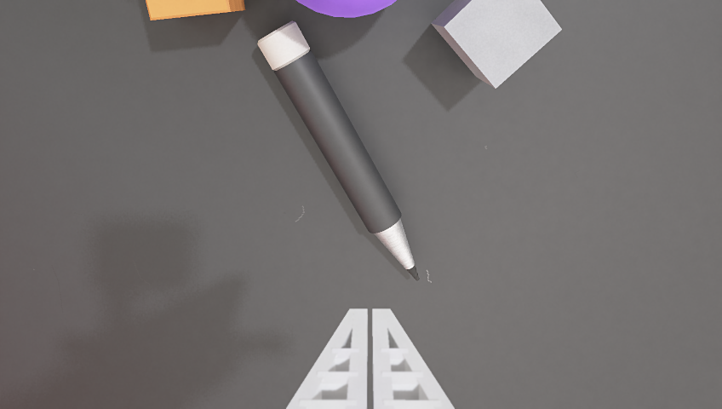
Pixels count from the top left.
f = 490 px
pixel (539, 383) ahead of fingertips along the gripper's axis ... 0.164 metres
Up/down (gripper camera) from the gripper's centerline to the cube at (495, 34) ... Up
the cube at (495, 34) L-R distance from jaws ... 0.049 metres to the right
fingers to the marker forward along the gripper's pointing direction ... 0.132 metres
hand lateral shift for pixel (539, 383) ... 0.105 metres to the right
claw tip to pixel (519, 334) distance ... 0.216 metres
